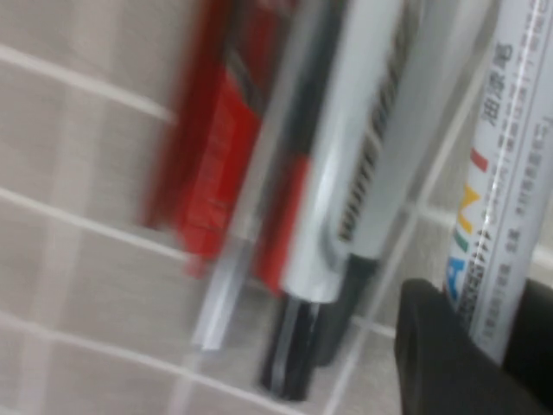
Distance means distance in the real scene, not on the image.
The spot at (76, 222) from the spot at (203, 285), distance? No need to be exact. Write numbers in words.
five centimetres
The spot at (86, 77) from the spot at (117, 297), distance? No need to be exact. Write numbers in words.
seven centimetres
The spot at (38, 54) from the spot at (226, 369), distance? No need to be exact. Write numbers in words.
twelve centimetres
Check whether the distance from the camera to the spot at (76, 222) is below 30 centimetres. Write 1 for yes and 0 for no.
1
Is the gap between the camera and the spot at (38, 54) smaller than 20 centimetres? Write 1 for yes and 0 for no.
1
